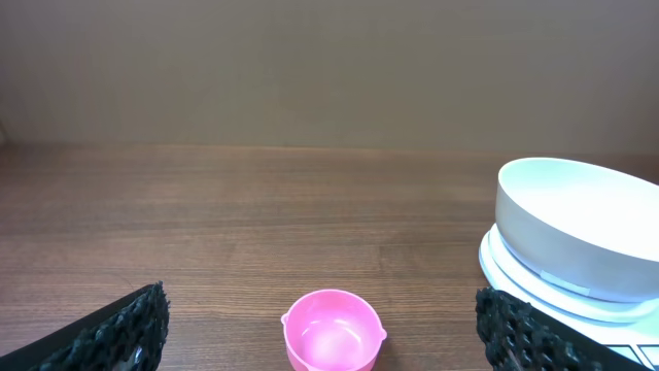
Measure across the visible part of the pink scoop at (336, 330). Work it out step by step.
True span ≈ 7.6 cm
Edge pixels: (283, 330), (383, 330)
Apparent span = 383 − 283 = 100 px
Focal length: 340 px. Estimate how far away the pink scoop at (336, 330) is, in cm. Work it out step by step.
Depth = focal length × true span / apparent span = 340 × 7.6 / 100 = 25.8 cm
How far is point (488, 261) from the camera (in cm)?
34.0
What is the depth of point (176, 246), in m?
0.371
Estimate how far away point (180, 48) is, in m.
0.532
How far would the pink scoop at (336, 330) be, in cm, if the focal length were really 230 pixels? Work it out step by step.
Depth = focal length × true span / apparent span = 230 × 7.6 / 100 = 17.5 cm
